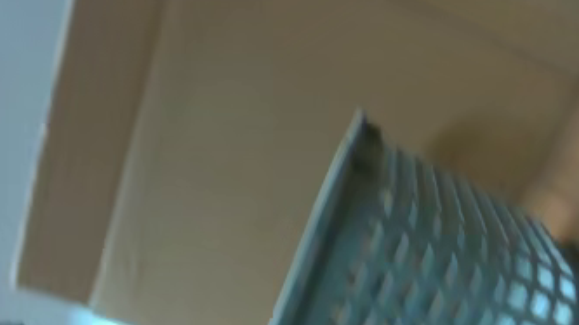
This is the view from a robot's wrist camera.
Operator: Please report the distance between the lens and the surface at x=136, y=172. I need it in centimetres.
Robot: Close to 91.8 centimetres.
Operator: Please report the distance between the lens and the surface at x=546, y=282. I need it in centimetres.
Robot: Close to 45.6 centimetres.
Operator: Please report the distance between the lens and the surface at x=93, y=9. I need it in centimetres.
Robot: Close to 87.0 centimetres.
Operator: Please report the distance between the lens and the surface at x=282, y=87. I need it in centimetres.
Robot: Close to 86.1 centimetres.
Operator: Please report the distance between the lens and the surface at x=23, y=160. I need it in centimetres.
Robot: Close to 178.4 centimetres.
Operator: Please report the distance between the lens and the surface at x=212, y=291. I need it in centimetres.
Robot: Close to 94.5 centimetres.
